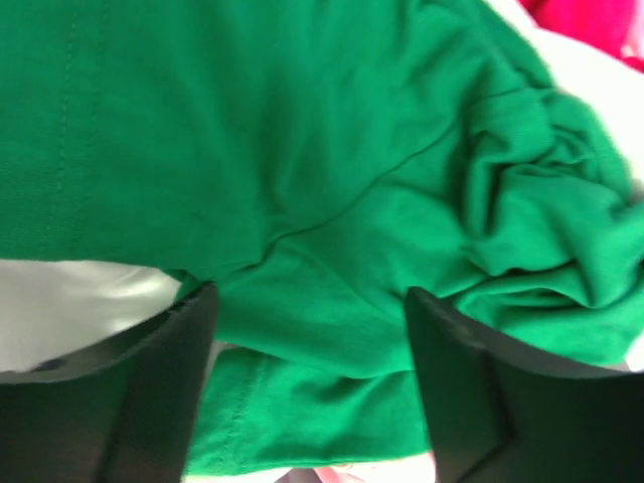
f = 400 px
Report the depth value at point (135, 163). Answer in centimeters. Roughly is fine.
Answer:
10 centimeters
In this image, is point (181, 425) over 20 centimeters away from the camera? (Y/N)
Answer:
N
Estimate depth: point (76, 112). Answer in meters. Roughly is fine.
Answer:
0.09 meters
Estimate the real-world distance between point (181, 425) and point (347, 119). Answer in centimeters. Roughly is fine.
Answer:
11 centimeters
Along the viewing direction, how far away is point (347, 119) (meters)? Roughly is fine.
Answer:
0.13 meters
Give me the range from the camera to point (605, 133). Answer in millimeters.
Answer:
150 millimeters
